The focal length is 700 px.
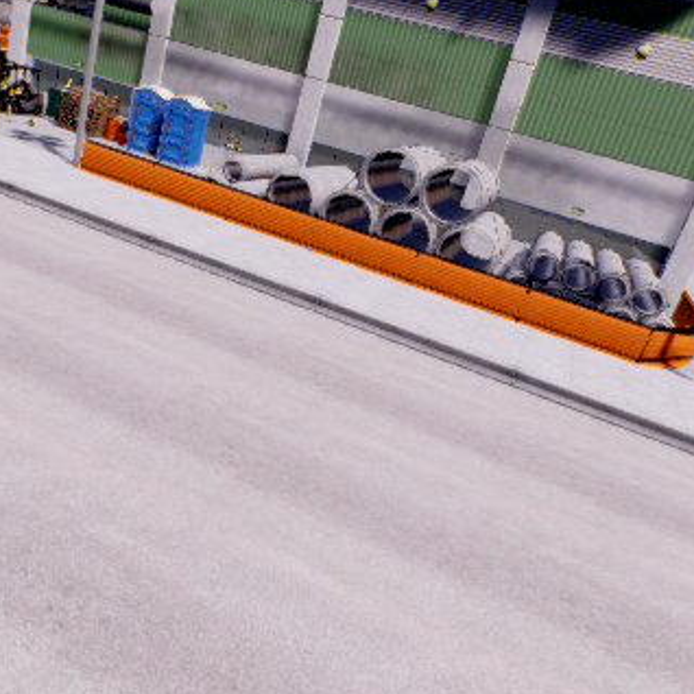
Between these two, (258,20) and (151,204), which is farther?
(258,20)

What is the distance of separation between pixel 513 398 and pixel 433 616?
8093mm

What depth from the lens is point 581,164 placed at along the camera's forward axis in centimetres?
2774

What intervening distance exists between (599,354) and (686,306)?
820 cm

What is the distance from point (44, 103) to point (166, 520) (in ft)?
105

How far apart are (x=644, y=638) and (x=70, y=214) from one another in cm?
1672

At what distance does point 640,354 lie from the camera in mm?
20012

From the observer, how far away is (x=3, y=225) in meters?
16.6

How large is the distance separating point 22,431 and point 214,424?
9.44 feet

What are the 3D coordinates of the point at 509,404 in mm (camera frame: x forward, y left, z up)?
(15303, -3359, -1192)

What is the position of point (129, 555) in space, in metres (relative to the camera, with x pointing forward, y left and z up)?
(7.66, 2.45, -2.31)

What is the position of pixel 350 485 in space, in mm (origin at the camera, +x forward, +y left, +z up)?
(10408, 3, -2017)

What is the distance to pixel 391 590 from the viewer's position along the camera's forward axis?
8544 mm

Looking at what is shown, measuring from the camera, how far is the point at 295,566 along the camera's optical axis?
27.5 ft

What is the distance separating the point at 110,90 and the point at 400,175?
49.3 ft

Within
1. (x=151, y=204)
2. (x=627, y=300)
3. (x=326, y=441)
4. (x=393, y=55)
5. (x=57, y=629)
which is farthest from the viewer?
(x=393, y=55)

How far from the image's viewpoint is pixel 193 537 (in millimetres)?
8258

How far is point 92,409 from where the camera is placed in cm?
1017

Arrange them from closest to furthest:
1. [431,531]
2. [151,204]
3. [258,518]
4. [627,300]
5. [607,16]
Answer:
[258,518] → [431,531] → [151,204] → [627,300] → [607,16]

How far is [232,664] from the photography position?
6.78 metres

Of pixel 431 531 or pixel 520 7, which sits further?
pixel 520 7

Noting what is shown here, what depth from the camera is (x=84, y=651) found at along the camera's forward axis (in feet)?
20.8
